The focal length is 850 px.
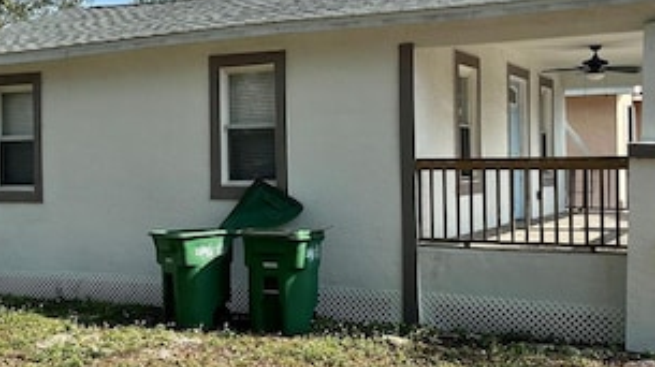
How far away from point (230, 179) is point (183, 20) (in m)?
2.06

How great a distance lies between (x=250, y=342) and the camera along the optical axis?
24.6 feet

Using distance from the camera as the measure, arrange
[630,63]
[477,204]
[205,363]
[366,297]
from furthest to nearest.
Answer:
[630,63] > [477,204] > [366,297] > [205,363]

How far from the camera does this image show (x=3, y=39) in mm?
10954

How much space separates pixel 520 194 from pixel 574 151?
17.8 ft

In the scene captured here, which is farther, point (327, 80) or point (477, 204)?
point (477, 204)

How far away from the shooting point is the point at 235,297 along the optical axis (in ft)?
29.7

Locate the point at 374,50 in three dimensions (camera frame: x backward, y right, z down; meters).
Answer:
(-8.31, 0.45, -1.30)

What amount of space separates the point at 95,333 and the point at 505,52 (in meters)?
6.43

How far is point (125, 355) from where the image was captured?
691cm

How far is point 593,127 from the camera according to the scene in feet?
61.2

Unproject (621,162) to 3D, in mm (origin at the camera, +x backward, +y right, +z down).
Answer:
(-7453, 2467, -190)

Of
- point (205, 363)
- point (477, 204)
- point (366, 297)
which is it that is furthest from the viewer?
point (477, 204)

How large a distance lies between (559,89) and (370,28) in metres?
7.37

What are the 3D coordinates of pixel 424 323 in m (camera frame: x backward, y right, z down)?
(-8.29, 0.90, 1.32)

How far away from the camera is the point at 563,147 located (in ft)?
48.0

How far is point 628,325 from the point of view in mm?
7351

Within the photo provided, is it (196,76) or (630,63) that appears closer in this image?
(196,76)

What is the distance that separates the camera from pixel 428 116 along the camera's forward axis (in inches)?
339

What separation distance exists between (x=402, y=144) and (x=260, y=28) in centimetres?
180

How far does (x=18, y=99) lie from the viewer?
1033 centimetres

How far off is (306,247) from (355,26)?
2.13 metres

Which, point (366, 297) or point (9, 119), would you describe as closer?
point (366, 297)
